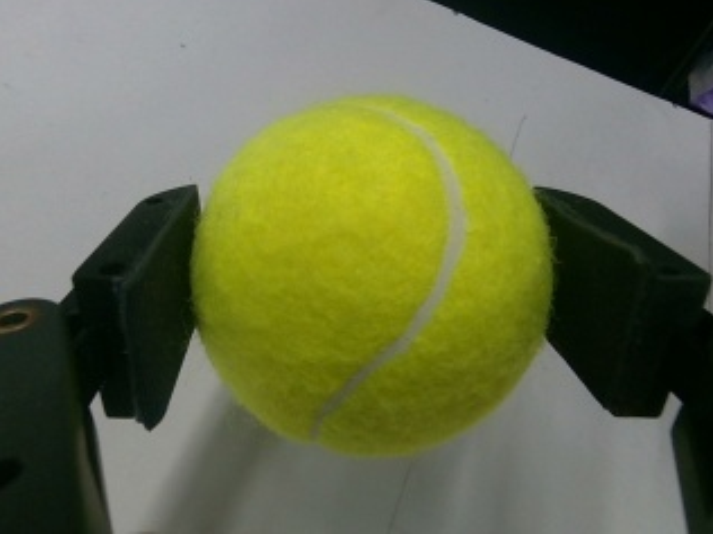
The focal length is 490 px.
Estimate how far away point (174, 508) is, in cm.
12.5
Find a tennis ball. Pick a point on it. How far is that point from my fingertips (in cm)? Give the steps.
Where the fingertips would meet: at (352, 242), depth ≈ 10.8 cm
Tennis ball: at (373, 246), depth ≈ 7.3 cm
Ahead = object depth - fingertip depth = 7.3 - 10.8 = -3.5 cm
Right of the fingertips ≈ 0.2 cm
Down from the fingertips ≈ 0.2 cm
Total distance = √(ahead² + right² + down²) = √((-3.5)² + 0.2² + 0.2²) = 3.5 cm
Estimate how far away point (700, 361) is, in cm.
7.0
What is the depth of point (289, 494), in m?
0.13
